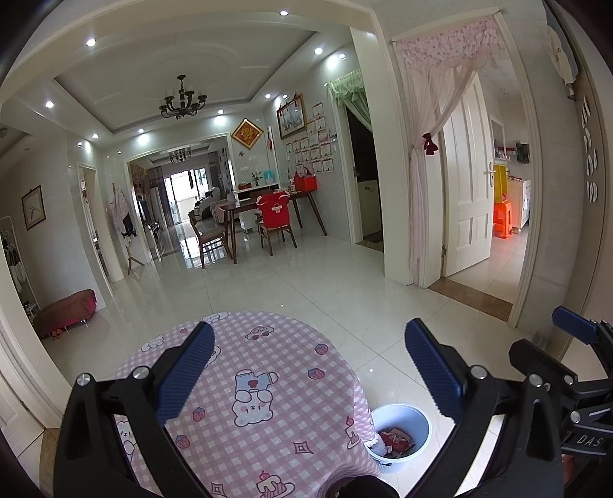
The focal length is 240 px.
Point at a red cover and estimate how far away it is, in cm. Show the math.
Location: (273, 204)
Opposite edges: (271, 193), (278, 227)
Apparent size = sqrt((278 - 271)**2 + (227 - 193)**2) = 35 px
Actual size ~ 44.1 cm
Distance = focal length * actual size / apparent size = 240 * 44.1 / 35 = 302.4 cm
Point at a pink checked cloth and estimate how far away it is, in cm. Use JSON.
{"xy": [275, 419], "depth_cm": 30.4}
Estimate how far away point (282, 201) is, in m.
2.907
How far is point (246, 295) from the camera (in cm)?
216.2
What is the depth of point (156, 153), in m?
3.459
